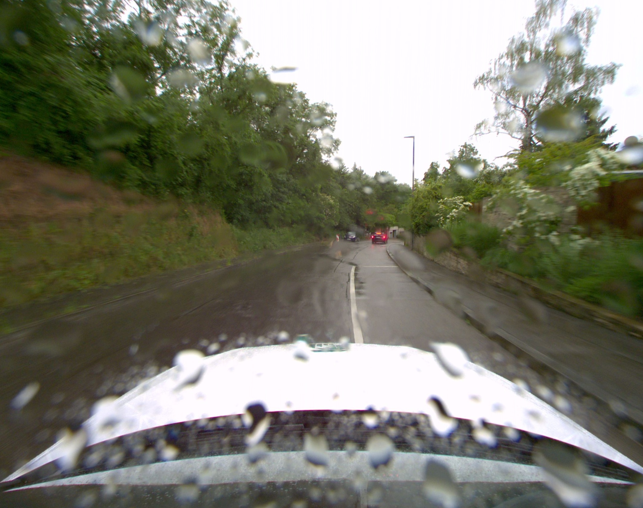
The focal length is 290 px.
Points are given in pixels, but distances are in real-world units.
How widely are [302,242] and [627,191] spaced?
2487 cm

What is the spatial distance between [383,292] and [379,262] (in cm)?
678

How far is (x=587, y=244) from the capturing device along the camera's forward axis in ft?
21.0

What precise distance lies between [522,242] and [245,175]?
14.8 m

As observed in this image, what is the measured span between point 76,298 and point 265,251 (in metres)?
13.7

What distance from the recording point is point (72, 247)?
23.5 feet

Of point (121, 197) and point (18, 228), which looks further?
point (121, 197)

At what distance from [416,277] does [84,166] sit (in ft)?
33.8

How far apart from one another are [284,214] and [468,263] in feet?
69.4

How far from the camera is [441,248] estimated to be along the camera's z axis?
11.9 metres

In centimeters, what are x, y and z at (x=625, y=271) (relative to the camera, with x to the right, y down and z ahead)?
(456, 24, 444)

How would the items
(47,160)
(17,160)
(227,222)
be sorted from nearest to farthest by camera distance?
(17,160), (47,160), (227,222)

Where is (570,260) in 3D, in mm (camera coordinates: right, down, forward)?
(4791, 113, 5690)

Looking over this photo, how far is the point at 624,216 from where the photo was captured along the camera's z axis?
235 inches

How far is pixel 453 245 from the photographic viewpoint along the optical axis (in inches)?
462

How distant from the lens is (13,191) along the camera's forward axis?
6.47 metres

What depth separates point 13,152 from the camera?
6676mm

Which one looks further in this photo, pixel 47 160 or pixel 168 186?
pixel 168 186

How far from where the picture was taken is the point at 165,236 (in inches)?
442

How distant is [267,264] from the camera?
20651mm

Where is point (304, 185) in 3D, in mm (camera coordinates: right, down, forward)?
(-1971, -7765, 32599)

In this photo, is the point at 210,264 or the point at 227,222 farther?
the point at 227,222

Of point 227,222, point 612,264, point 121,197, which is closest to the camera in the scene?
point 612,264
